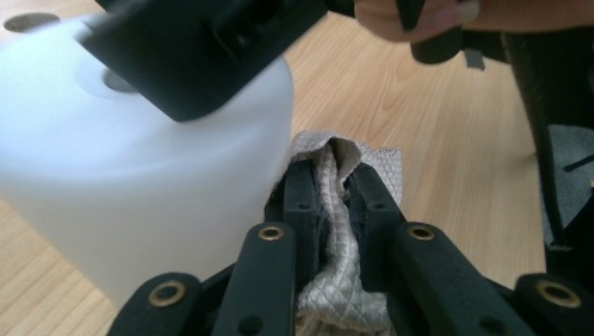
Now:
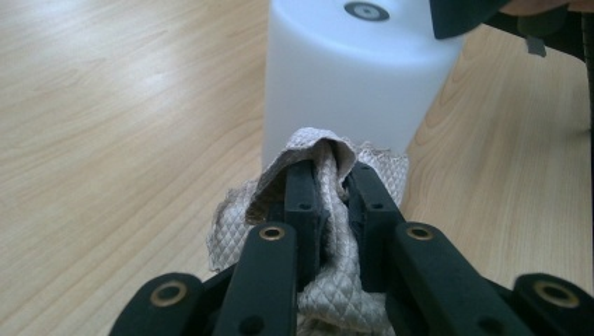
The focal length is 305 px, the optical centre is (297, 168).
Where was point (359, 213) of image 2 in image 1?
on the gripper
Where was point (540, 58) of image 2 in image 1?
[479, 72]
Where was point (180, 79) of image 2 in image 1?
hidden
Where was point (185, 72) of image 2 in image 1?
hidden
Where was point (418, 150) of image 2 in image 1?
hidden
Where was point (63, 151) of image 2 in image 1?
out of view
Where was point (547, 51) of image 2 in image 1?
[485, 63]
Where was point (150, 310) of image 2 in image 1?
on the gripper
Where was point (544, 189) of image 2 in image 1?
[488, 239]
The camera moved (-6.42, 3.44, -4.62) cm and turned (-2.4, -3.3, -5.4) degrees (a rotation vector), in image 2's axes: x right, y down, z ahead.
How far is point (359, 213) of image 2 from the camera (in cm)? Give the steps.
Same point in image 1: it moves with the camera, so can't triangulate
Estimated depth ~ 8.7 cm
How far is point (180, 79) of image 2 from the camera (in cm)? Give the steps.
Same point in image 1: hidden, so can't triangulate
Estimated depth ~ 27.1 cm
